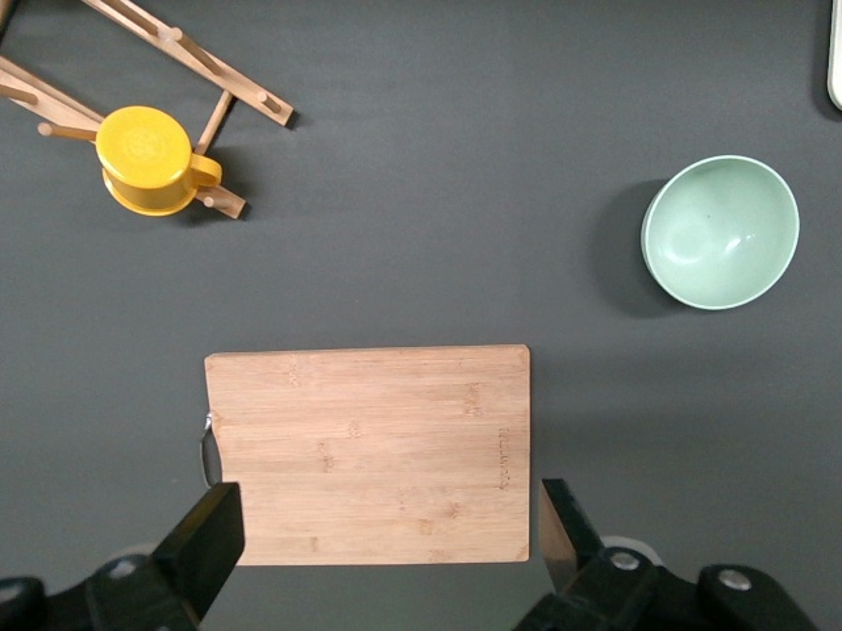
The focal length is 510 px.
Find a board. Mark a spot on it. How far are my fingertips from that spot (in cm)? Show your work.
Where the fingertips would meet: at (392, 513), depth: about 16.4 cm
Board: at (372, 456), depth: about 53.5 cm
Forward = object depth - fingertip depth = 53.5 - 16.4 = 37.1 cm
Right of the fingertips: about -4.4 cm
Down from the fingertips: about 8.0 cm
Distance = sqrt(forward^2 + right^2 + down^2) = sqrt(37.1^2 + (-4.4)^2 + 8.0^2) = 38.2 cm
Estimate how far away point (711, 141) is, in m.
0.486
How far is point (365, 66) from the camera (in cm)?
48.1
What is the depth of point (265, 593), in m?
0.581
